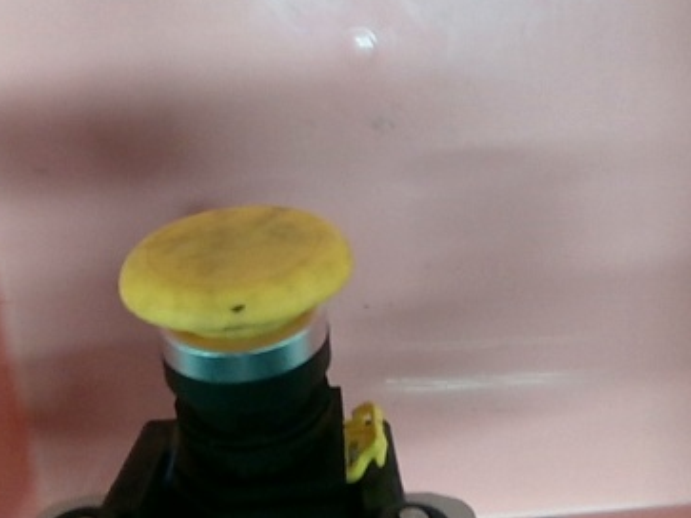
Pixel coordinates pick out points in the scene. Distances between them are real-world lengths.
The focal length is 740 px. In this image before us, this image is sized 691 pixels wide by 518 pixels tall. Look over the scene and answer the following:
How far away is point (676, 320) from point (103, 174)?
0.554 feet

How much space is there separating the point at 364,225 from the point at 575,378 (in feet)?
0.26

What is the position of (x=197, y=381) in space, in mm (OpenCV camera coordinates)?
(-24, 20, 122)

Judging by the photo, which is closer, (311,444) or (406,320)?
(311,444)

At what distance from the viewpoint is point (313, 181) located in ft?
0.66

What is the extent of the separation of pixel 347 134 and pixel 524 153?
0.05 metres

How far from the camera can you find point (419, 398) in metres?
0.23

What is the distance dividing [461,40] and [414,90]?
1.8 centimetres

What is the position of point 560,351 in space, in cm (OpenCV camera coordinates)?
(6.3, 2.7, 22.2)

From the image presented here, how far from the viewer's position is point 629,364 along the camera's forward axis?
22.4 centimetres

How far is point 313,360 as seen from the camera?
12.7 centimetres

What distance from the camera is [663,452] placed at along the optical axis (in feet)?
0.77

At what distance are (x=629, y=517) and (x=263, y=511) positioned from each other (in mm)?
153

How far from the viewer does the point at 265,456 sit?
126 millimetres

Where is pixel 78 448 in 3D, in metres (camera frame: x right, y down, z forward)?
(-0.081, 0.057, 0.226)

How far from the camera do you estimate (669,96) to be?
0.649ft

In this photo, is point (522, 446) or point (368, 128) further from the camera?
point (522, 446)

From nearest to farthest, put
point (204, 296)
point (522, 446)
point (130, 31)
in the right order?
point (204, 296), point (130, 31), point (522, 446)

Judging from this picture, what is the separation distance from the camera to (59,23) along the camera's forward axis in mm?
185

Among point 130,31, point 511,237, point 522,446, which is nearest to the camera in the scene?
point 130,31

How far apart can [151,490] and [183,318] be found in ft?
0.12

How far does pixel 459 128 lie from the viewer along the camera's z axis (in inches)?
7.82

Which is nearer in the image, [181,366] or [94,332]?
[181,366]
